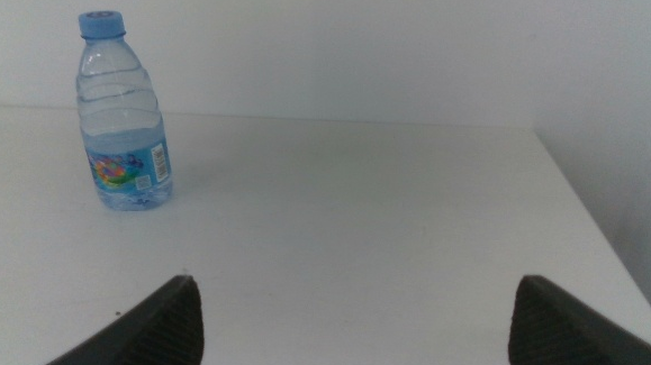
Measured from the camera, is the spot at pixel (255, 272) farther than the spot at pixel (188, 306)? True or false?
True.
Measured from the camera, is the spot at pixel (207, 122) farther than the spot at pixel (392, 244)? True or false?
True.
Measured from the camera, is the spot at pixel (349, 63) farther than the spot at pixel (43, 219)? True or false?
True.
